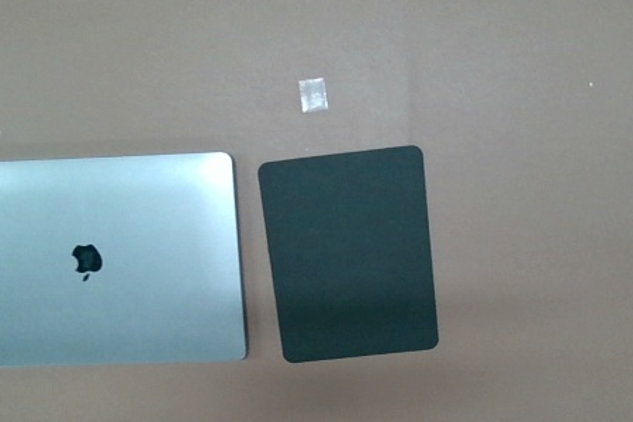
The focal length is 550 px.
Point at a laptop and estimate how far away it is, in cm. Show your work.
Location: (100, 259)
Opposite edges: (83, 159), (92, 361)
Span in the image = √((92 − 83)² + (361 − 159)²) = 202 px
True span ≈ 20.7 cm
Distance from the camera = focal length × true span / span in the image = 550 × 20.7 / 202 = 56.4 cm
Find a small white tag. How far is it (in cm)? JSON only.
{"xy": [312, 90], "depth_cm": 52.2}
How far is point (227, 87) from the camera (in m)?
0.523
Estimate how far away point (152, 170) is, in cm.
52.9
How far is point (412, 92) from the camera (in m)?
0.521
